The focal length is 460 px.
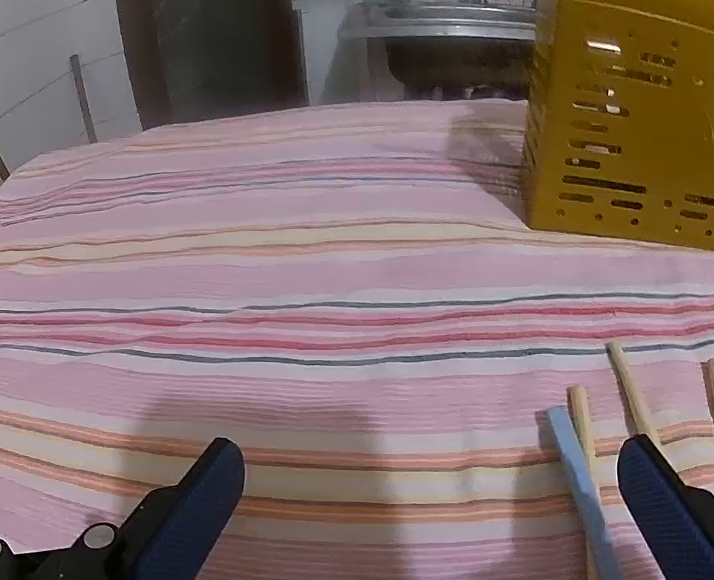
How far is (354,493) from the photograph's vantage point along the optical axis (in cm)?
13.9

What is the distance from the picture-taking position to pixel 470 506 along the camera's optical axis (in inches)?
5.11

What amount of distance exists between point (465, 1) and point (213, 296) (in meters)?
1.386

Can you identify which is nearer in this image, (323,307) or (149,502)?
(149,502)

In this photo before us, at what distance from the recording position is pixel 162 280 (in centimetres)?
23.1

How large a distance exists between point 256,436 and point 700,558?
14.3cm

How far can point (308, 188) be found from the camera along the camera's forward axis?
0.940 ft

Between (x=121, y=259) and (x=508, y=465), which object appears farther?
(x=121, y=259)

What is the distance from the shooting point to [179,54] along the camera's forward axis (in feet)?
4.583

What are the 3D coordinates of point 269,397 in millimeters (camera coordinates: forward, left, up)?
(171, 34, -41)

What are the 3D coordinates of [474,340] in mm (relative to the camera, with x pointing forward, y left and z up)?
(181, -48, -21)

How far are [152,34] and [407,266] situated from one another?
1.634 metres

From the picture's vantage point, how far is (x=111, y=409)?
171 mm

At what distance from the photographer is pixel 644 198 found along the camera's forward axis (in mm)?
212

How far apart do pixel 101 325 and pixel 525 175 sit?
25.7cm

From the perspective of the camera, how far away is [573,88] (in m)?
0.187

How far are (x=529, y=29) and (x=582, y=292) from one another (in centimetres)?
86.9

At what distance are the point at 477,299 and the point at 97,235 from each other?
0.815 feet

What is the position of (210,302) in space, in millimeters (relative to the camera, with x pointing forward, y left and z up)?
(214, 71, -6)

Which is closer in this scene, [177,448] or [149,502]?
[149,502]

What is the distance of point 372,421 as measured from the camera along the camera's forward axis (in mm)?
159

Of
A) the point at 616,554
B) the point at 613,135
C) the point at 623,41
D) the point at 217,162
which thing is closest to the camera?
the point at 616,554

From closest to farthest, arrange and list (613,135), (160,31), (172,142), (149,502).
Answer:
(149,502)
(613,135)
(172,142)
(160,31)
